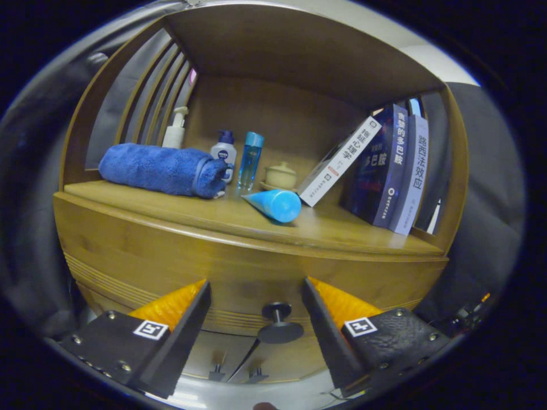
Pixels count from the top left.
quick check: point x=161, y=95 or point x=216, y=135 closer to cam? point x=161, y=95
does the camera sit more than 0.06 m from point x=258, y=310 yes
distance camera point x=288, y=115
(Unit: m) approximately 0.446 m
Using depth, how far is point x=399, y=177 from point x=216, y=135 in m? approximately 0.427 m
